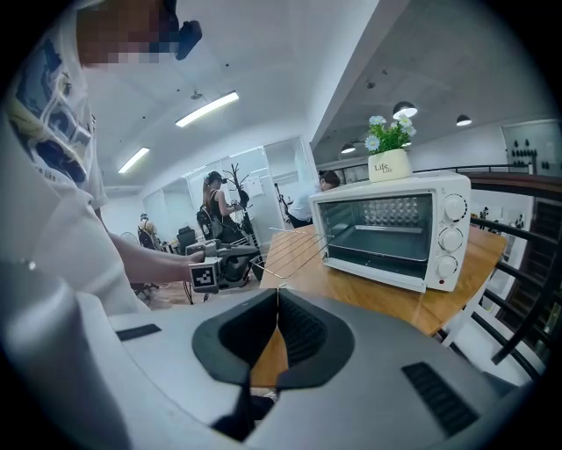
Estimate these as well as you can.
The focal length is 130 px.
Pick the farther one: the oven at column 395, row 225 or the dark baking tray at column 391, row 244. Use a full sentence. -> Between the oven at column 395, row 225 and the dark baking tray at column 391, row 244, the greater distance from the camera belongs to the oven.
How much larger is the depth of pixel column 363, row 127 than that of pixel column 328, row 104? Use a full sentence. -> Relative to pixel column 328, row 104, pixel column 363, row 127 is further back by 6.5 feet.
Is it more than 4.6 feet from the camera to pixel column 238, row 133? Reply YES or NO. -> YES.
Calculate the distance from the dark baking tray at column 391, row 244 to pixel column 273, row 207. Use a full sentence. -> The vector from the dark baking tray at column 391, row 244 to pixel column 273, row 207 has a length of 9.8 feet.
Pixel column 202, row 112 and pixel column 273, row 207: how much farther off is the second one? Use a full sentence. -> How much farther pixel column 273, row 207 is than pixel column 202, row 112 from the camera: 5.0 feet.
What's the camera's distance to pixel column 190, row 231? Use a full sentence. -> The scene depth at pixel column 190, row 231 is 10.5 feet.
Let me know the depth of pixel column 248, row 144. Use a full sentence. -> Seen from the camera, pixel column 248, row 144 lies at a depth of 9.4 feet.
